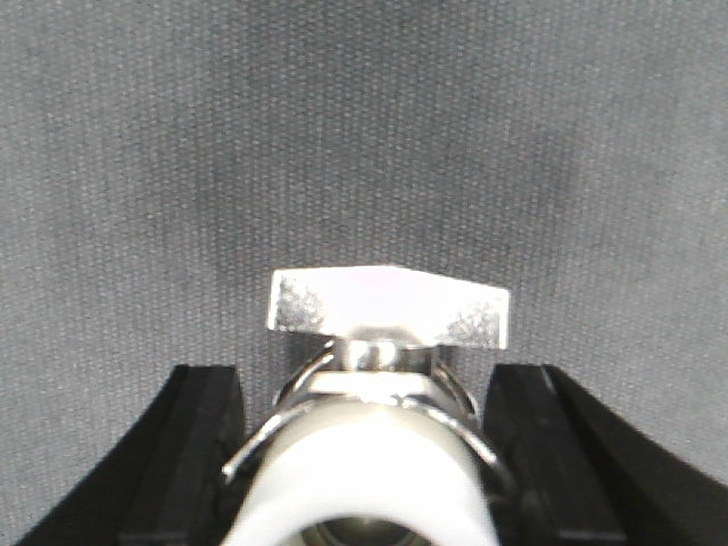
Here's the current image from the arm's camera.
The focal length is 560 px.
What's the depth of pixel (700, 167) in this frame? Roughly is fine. 17 cm
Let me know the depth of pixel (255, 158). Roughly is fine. 16 cm
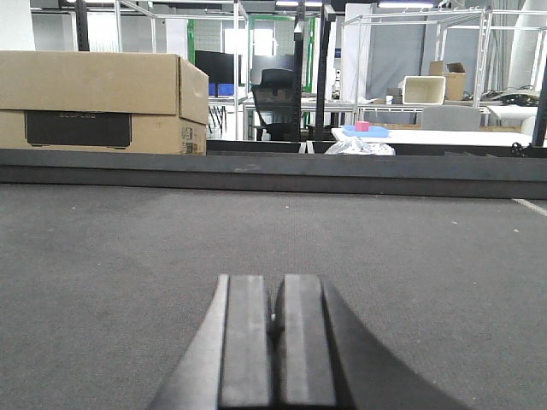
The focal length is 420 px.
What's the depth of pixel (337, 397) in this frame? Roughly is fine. 7 cm
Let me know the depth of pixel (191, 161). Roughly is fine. 92 cm
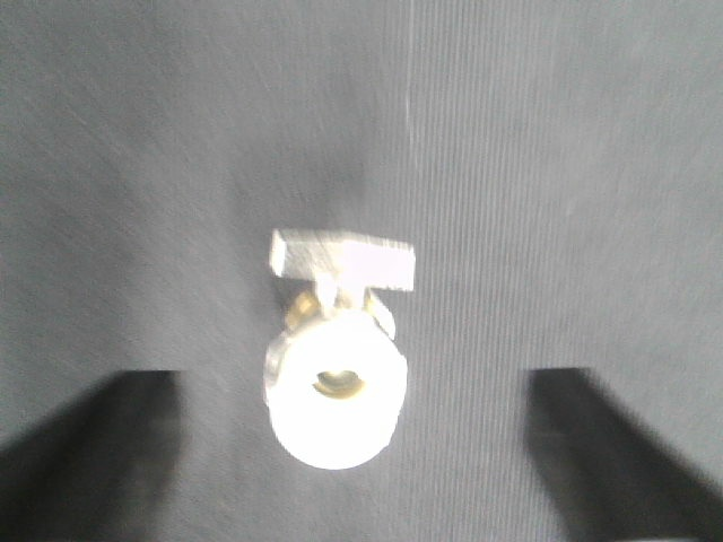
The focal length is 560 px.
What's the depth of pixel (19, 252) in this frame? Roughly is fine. 20 cm
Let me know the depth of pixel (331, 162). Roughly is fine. 20 cm
